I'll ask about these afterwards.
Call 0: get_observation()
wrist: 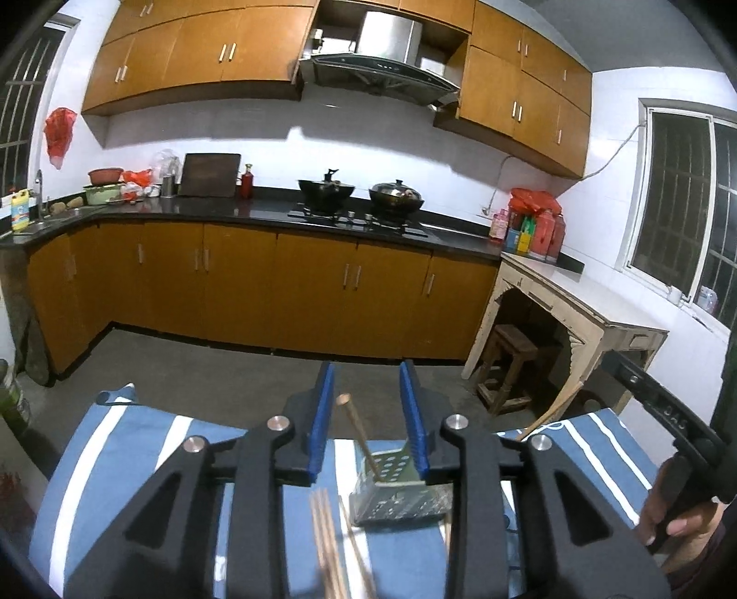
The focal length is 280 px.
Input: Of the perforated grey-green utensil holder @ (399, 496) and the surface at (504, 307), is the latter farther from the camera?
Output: Yes.
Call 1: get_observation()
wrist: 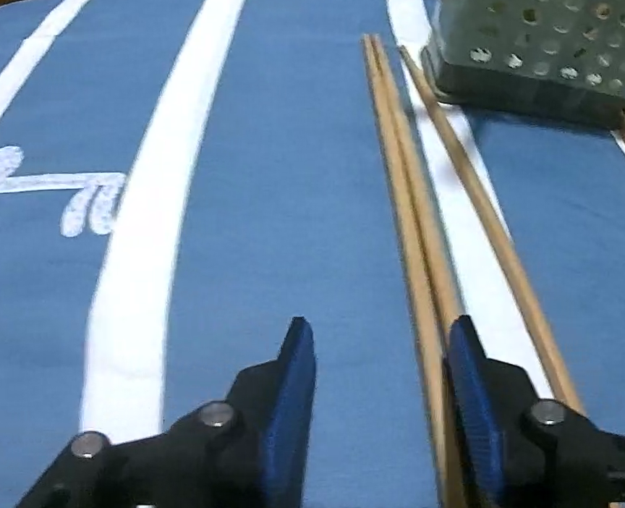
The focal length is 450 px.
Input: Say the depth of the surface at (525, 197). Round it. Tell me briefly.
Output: Roughly 0.2 m.
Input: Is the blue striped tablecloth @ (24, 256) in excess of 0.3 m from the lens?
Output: No.
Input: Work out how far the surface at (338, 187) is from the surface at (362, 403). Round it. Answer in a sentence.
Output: My estimate is 0.1 m.
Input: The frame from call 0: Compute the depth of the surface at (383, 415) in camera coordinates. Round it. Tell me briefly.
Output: Depth: 1.3 m.
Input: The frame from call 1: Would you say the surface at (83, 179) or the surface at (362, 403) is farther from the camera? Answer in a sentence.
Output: The farther one is the surface at (83, 179).
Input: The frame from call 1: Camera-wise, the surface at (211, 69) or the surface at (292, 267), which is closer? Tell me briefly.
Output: The surface at (292, 267), it seems.
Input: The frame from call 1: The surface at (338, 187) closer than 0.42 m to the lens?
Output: Yes.
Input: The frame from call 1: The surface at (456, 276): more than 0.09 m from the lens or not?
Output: Yes.
